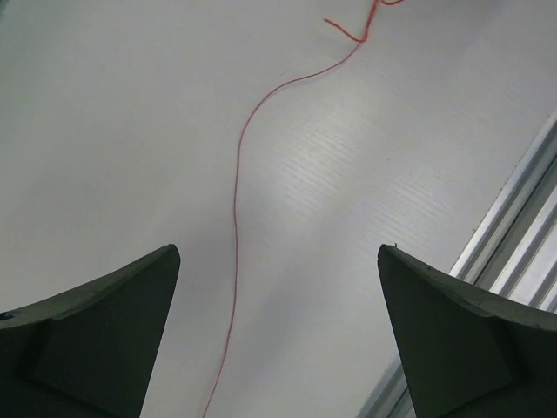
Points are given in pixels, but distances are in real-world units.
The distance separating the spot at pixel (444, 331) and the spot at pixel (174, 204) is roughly 0.255 meters.
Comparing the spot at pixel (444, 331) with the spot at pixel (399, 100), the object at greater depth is the spot at pixel (399, 100).
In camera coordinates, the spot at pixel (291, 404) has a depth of 0.312 meters.
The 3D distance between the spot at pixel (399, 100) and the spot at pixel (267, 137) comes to 0.122 meters.
